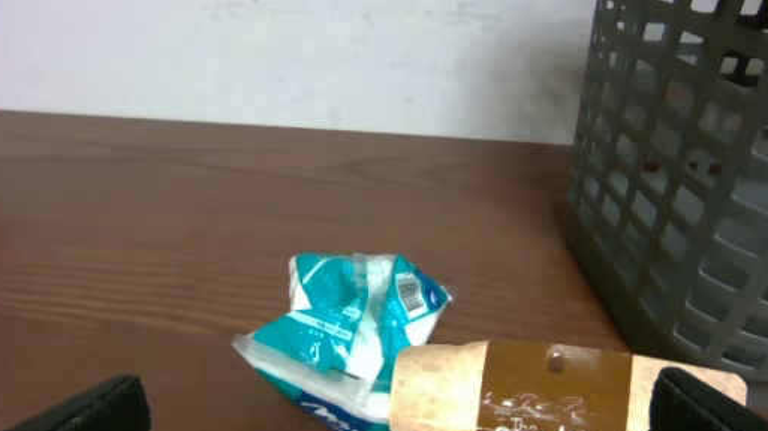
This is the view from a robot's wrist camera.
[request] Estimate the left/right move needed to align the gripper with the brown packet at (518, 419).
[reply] Right 2.6 inches
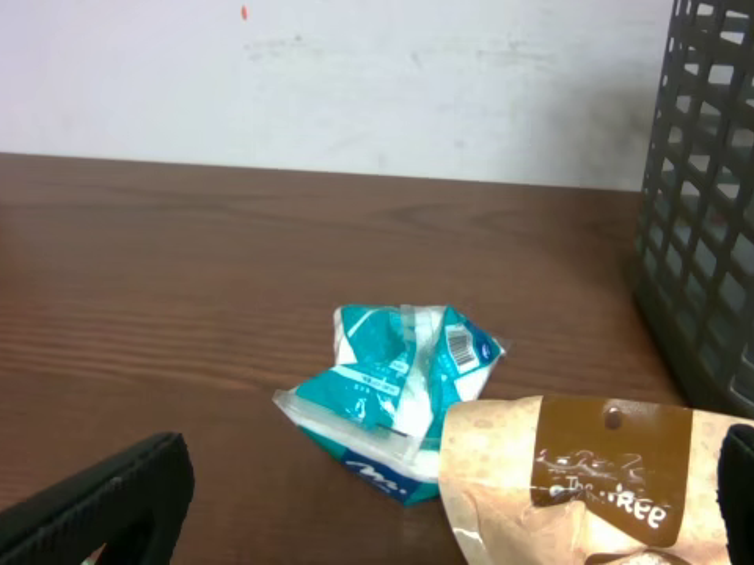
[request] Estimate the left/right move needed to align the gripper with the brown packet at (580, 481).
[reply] Right 2.6 inches
